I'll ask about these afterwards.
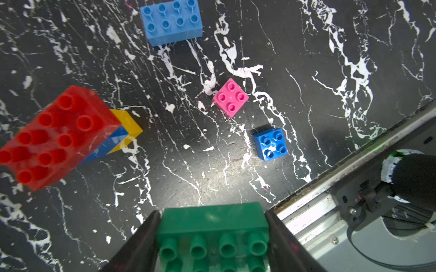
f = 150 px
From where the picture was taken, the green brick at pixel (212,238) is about 84 mm away.
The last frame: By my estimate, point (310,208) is 223 mm from the camera.
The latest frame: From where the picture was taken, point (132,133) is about 176 mm away.
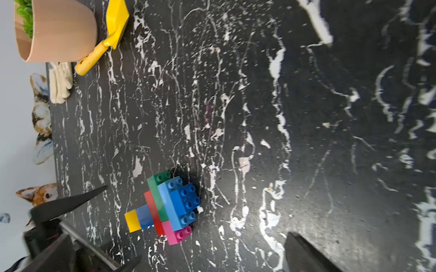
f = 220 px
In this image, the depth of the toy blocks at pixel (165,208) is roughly 300 mm.
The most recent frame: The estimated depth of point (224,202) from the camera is 290 mm.
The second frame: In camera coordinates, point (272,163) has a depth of 249 mm.
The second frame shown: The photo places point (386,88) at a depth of 193 mm.
